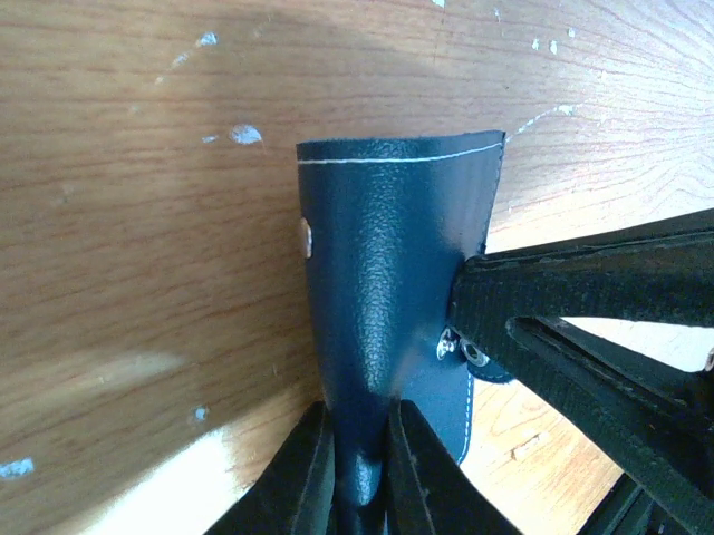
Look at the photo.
Q1. Not the pixel distance, the real one: how far is pixel [287, 479] from pixel [151, 110]? Tell me briefly.
A1. Taking depth into account, pixel [287, 479] and pixel [151, 110] are 6.6cm apart.

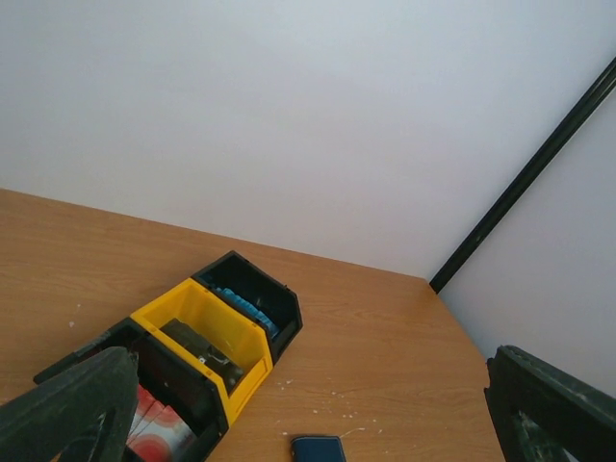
Q2. Not the pixel distance, the real one: how far is pixel [243, 388] from pixel [379, 424]? Tell me briefly.
A2. Taking depth into account, pixel [243, 388] and pixel [379, 424] are 25.4cm apart.

